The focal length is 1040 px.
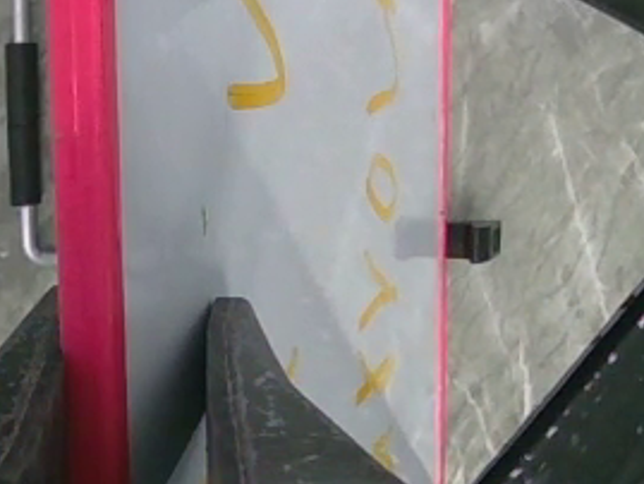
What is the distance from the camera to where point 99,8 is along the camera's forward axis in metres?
0.105

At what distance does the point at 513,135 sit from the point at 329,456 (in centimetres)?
33.8

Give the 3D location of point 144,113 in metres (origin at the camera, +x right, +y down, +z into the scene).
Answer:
(-0.021, -0.015, 0.119)

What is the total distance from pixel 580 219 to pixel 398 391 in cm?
16.5

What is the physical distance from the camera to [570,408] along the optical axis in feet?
1.460

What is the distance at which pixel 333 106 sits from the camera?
21.1 centimetres

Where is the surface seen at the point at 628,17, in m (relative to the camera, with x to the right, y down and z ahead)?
(0.066, -0.049, 0.234)

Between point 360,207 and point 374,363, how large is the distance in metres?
0.046

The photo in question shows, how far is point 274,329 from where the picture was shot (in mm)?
177

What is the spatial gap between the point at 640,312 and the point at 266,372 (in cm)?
37.2

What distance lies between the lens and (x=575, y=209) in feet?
1.421

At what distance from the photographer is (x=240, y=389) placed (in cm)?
10.4

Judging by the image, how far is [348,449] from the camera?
0.092m

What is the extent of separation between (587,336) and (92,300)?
0.362 metres

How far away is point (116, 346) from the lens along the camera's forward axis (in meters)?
0.114

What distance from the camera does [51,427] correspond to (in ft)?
0.318

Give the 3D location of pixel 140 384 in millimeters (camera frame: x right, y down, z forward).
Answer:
(-22, 17, 121)
